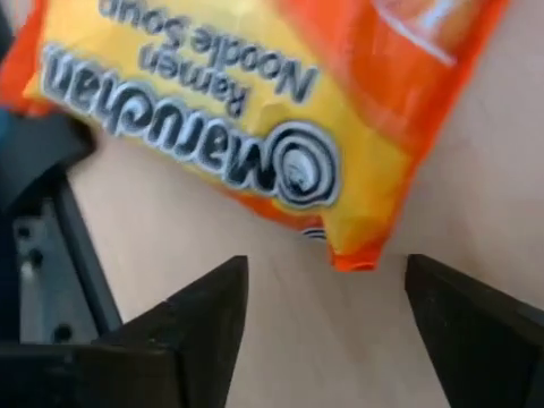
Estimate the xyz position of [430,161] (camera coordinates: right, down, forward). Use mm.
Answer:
(49, -13, 110)

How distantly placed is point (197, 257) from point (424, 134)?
0.308 ft

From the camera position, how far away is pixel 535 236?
3.91 inches

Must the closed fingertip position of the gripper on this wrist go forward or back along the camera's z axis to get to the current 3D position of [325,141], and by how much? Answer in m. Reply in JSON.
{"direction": "back", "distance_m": 0.021}

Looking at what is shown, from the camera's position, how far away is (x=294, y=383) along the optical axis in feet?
0.414

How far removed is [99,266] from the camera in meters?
0.160

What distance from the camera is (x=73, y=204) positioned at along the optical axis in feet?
0.533

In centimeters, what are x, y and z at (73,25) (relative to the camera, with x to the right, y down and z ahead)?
(-6.1, -5.5, 11.5)

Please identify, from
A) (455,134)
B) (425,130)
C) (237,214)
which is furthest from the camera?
(237,214)

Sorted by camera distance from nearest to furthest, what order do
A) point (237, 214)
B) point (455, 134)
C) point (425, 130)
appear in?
point (425, 130), point (455, 134), point (237, 214)

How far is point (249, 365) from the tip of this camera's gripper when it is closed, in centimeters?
5.3

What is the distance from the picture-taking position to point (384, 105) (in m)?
0.084

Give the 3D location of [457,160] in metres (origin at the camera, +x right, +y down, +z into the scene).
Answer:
(0.056, -0.013, 0.107)

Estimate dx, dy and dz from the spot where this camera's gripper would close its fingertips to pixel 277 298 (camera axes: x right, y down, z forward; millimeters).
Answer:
(-15, 14, 20)

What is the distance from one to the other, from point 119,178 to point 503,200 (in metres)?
0.142

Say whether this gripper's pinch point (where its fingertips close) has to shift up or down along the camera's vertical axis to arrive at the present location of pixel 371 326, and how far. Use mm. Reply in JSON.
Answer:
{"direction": "down", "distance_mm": 21}

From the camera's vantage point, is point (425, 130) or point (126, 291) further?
point (126, 291)

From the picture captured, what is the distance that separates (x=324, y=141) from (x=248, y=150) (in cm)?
2.1

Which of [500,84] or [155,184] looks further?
[155,184]

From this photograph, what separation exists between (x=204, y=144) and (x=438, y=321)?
0.246 feet

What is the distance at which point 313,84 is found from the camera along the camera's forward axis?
0.285 ft

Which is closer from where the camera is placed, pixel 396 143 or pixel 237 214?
pixel 396 143

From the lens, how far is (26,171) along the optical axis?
0.529ft

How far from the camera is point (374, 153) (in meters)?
0.086

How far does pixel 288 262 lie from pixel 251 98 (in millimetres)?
59

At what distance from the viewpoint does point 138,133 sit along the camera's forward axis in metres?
0.109

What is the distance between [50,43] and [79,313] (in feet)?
0.351
